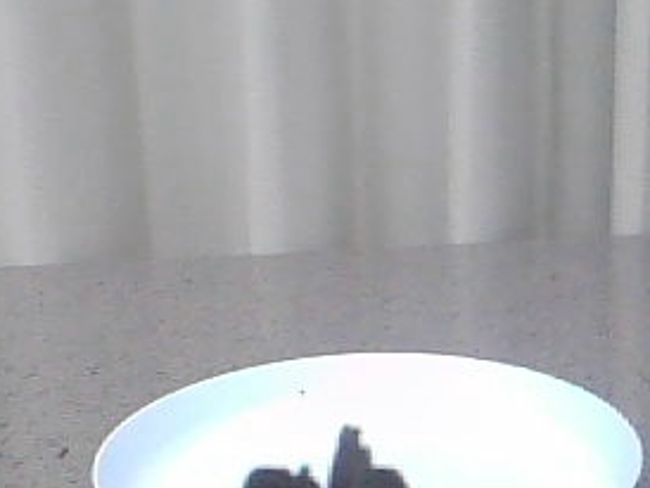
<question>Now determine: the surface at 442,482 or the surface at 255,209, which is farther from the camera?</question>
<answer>The surface at 255,209.</answer>
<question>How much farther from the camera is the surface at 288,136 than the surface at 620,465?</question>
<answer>35.9 centimeters.</answer>
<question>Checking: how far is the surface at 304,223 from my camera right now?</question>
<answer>76.1 centimeters.</answer>
